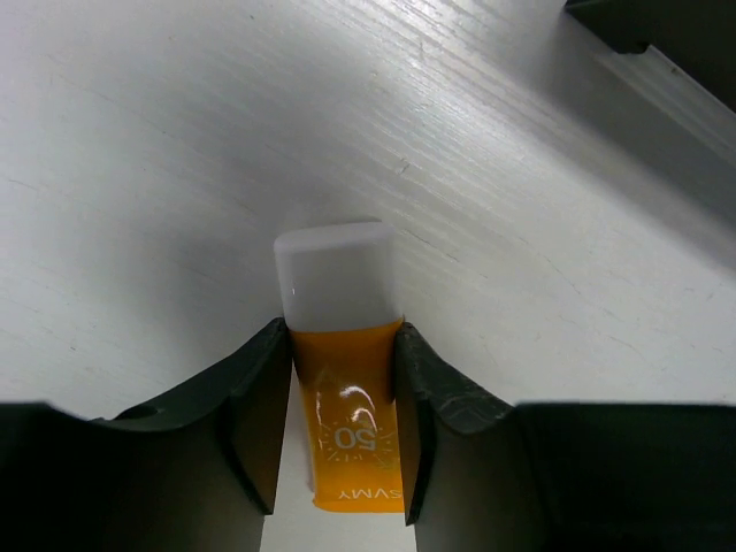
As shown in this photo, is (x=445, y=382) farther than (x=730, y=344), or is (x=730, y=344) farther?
(x=730, y=344)

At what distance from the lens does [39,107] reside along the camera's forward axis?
11.6cm

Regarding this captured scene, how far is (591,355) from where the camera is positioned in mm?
158

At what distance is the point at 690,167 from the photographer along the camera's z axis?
0.421 feet

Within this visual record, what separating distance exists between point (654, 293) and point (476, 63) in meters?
0.10

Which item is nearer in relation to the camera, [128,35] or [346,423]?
[128,35]

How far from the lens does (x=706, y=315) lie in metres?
0.15

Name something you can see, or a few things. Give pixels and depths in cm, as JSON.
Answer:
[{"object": "orange tube", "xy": [340, 392], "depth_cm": 13.7}]

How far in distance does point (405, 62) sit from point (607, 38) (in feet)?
0.16

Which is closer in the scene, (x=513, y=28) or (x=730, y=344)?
(x=513, y=28)

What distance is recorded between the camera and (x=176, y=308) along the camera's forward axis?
0.14 meters

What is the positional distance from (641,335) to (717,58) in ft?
0.32

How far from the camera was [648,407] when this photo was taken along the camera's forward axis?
34mm

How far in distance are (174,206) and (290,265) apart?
3.8cm

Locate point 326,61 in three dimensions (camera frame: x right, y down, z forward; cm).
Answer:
(-0.8, -5.5, 11.3)

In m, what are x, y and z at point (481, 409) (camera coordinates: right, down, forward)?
(0.021, 0.022, 0.076)

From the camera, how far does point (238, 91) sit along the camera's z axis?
116 millimetres

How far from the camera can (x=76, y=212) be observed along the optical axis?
12.9 centimetres
